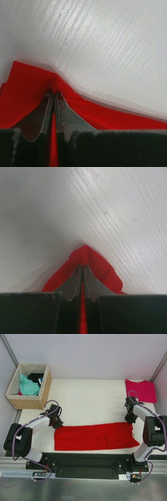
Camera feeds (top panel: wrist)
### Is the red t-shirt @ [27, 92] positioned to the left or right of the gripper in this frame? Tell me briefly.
From what I can see, left.

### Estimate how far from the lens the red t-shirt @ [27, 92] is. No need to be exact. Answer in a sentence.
It's roughly 146 millimeters from the lens.

